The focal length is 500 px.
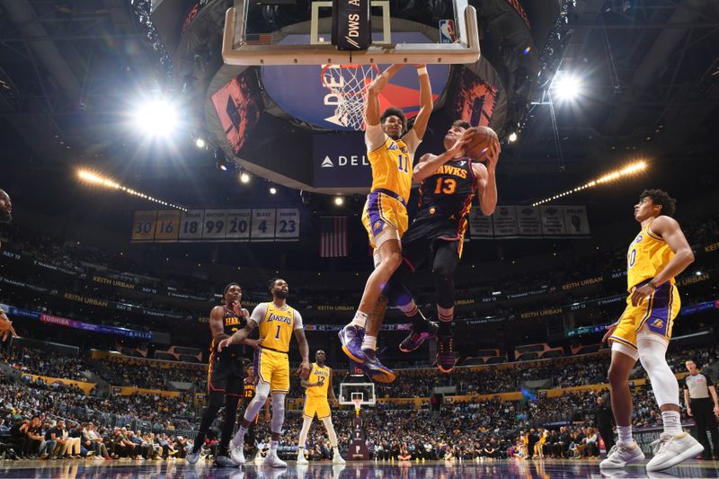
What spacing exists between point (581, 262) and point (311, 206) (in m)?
21.7

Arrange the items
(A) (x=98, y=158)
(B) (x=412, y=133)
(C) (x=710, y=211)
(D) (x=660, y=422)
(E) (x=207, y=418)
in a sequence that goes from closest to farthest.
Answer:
(B) (x=412, y=133) < (E) (x=207, y=418) < (D) (x=660, y=422) < (A) (x=98, y=158) < (C) (x=710, y=211)

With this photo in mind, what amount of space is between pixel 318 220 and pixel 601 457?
858 inches

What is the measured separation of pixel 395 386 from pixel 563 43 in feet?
92.0

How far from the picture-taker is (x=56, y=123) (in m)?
20.4

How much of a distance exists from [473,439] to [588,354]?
459 inches

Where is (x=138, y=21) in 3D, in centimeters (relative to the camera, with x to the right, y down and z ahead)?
(-642, -635, 1465)

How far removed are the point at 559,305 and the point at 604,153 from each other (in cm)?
1298

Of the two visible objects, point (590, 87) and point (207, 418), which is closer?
point (207, 418)

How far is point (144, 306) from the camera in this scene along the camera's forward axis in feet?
112

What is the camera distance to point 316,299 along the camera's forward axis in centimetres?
3722

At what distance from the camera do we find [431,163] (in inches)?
174

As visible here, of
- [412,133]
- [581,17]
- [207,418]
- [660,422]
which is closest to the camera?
[412,133]

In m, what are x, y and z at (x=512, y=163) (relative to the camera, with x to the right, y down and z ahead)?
(7.68, -3.83, 25.23)

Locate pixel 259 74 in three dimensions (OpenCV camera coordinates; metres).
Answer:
(-2.20, -3.64, 11.08)

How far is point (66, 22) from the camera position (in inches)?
638

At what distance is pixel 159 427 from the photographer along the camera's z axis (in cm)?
1906

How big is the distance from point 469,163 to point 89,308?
34.4 m

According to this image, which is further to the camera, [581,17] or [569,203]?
[569,203]

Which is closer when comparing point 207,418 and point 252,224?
point 207,418

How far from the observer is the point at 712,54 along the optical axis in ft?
56.0

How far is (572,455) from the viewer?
15.5 m

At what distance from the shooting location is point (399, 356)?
38844 mm
